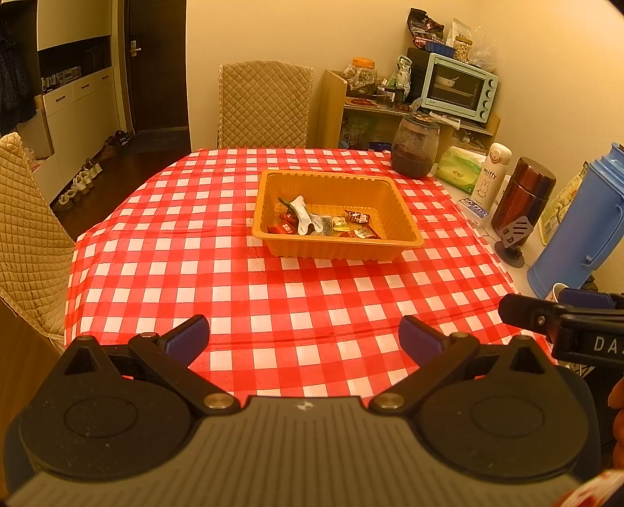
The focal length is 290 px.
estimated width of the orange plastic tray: 27 centimetres.
